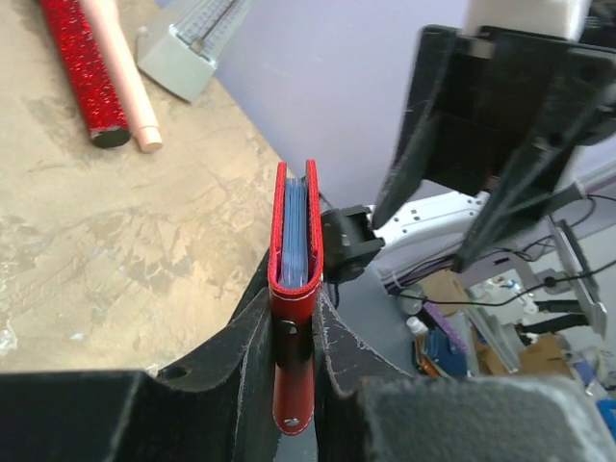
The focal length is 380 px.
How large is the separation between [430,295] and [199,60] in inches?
26.83

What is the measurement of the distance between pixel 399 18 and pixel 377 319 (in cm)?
53.2

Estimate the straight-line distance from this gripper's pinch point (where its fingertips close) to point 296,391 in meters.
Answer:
0.038

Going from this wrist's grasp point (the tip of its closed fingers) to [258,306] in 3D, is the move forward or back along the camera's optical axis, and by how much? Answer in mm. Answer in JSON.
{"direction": "back", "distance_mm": 28}

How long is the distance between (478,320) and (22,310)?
1388mm

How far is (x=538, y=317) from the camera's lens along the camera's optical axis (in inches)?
54.05

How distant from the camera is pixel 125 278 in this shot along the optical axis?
34.7 centimetres

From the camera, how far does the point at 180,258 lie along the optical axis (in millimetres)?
413

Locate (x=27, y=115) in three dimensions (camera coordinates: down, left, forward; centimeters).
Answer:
(-11.1, 26.8, 34.6)

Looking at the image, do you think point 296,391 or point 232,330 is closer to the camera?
point 232,330

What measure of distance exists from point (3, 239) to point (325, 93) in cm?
55.4

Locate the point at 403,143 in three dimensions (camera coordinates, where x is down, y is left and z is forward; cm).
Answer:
(-5.4, -5.4, 22.4)

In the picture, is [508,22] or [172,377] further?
[508,22]

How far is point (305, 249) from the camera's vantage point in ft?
0.404

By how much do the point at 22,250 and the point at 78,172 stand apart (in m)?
0.103

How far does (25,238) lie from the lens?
29.4cm

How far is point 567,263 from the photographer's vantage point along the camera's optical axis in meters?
0.627

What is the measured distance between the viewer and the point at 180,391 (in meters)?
0.041

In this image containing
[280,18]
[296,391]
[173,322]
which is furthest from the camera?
[280,18]

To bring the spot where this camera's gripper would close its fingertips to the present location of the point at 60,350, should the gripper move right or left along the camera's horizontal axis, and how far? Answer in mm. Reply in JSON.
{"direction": "left", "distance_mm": 181}

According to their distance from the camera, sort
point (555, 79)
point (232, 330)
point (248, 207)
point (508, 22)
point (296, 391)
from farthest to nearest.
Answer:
point (248, 207)
point (508, 22)
point (555, 79)
point (296, 391)
point (232, 330)

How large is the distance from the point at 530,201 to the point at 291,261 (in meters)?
0.160

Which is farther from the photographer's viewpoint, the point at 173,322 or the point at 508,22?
the point at 173,322

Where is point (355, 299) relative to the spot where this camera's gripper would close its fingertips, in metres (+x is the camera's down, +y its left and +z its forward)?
(0.096, -0.084, 0.539)

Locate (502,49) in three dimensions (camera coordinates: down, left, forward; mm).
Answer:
(-102, -105, 206)

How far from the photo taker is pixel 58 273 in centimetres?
30.1

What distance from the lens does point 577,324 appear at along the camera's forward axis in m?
1.304
